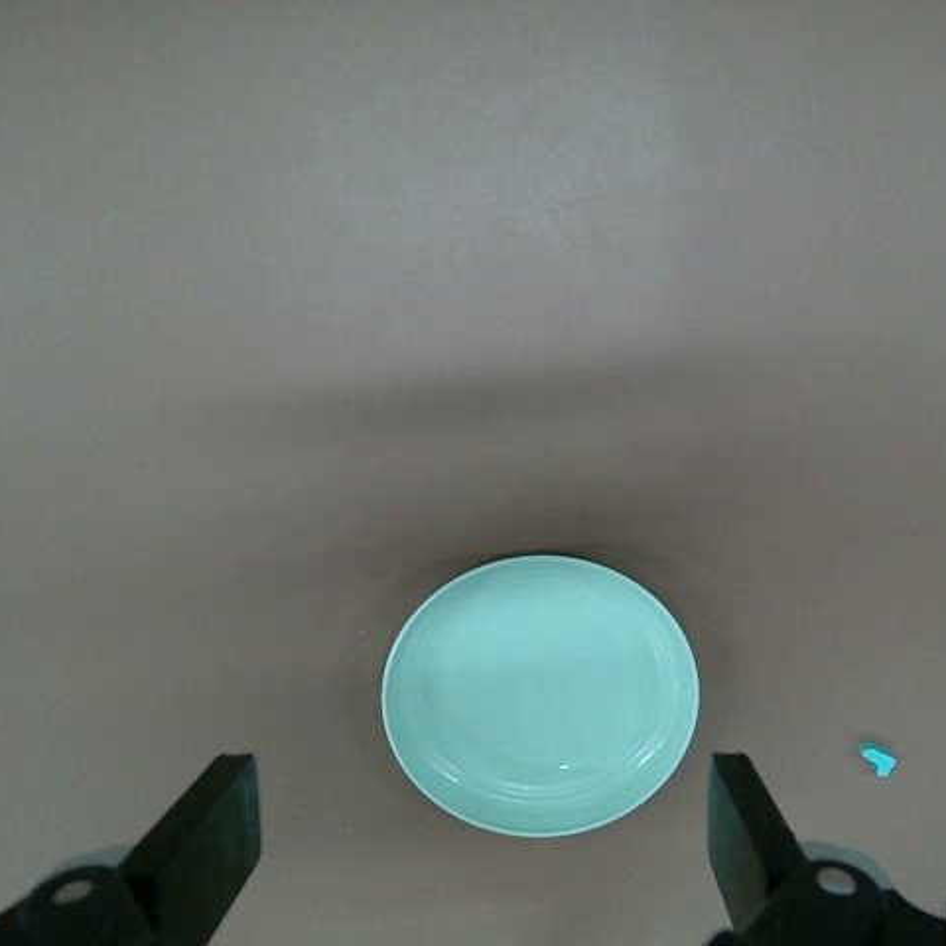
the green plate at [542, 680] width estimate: 19.6 cm
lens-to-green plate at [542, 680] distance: 49.3 cm
